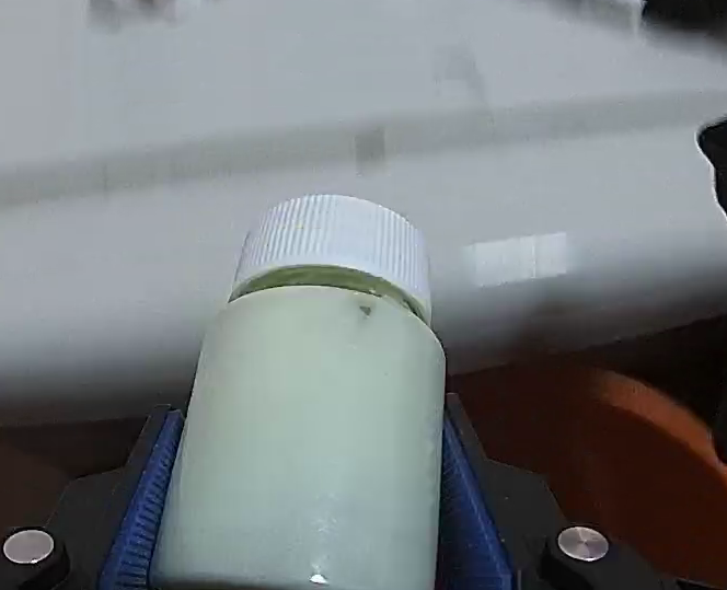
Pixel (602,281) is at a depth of 19.7 centimetres.
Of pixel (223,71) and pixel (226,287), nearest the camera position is pixel (226,287).
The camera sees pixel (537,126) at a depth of 22.3 centimetres.
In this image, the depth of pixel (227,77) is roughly 22.6 centimetres.
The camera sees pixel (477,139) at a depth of 21.9 centimetres.
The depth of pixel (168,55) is 23.0 centimetres.
